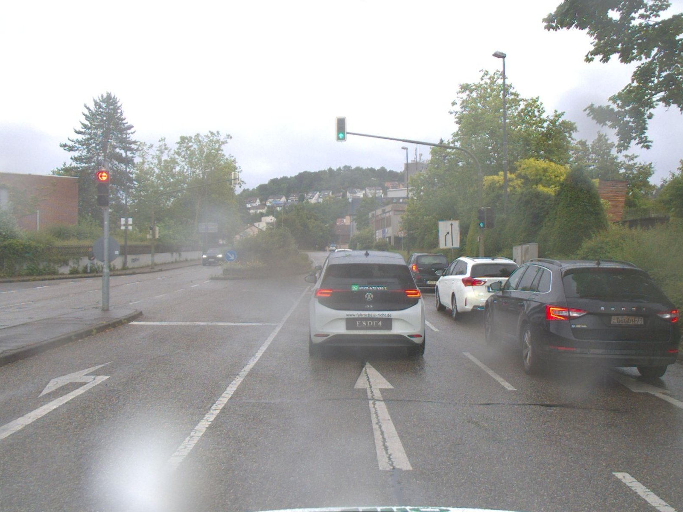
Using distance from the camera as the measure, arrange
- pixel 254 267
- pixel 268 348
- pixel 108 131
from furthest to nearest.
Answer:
1. pixel 108 131
2. pixel 254 267
3. pixel 268 348

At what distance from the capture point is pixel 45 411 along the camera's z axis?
673cm

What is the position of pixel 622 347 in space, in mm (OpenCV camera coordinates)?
(3291, 1023, 8004)

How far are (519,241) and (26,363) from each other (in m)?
23.2

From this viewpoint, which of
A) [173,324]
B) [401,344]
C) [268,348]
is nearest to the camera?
[401,344]

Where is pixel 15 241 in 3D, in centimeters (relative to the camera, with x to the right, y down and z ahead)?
(-1936, -84, 4143)

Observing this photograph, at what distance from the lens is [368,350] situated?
982 centimetres

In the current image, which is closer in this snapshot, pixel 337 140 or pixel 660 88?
pixel 660 88

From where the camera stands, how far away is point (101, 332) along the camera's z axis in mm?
12982

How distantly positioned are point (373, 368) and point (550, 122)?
2032 inches

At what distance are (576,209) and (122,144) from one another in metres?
64.8

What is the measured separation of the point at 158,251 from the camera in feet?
195

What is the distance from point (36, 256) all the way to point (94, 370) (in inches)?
1442

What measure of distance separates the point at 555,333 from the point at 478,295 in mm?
7174

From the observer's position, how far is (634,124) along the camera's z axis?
15.4 meters

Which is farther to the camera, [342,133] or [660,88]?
[342,133]

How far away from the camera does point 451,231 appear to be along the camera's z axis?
40.9m

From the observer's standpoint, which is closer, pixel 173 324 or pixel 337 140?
pixel 173 324

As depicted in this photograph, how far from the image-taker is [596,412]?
7943 mm

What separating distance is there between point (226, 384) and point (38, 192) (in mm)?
76870

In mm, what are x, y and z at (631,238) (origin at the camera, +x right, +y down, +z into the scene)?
(7703, -451, 18081)

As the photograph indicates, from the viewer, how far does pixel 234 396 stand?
294 inches

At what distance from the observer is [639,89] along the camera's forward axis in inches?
598
